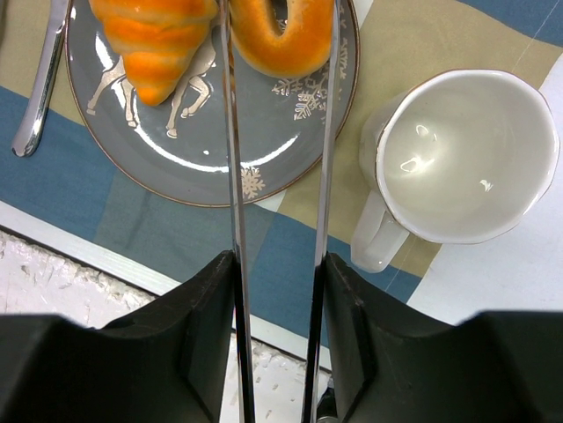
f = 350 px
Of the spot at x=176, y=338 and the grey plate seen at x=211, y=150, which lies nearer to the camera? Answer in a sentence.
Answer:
Of the spot at x=176, y=338 and the grey plate seen at x=211, y=150, the lower depth value goes to the spot at x=176, y=338.
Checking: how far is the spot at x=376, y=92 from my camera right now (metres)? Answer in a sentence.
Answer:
The distance from the camera to the spot at x=376, y=92 is 0.259 metres.
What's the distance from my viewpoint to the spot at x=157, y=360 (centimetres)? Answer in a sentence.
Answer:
The distance from the camera to the spot at x=157, y=360 is 6.1 centimetres.
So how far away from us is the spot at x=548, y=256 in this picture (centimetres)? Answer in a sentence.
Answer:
The camera is separated from the spot at x=548, y=256 by 28.2 centimetres.
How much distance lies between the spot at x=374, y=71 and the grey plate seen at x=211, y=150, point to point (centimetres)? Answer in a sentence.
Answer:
The distance separating the spot at x=374, y=71 and the grey plate seen at x=211, y=150 is roughly 13.7 centimetres.
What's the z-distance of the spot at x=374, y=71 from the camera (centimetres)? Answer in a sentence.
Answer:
From the lens, the spot at x=374, y=71 is about 25.5 centimetres away.
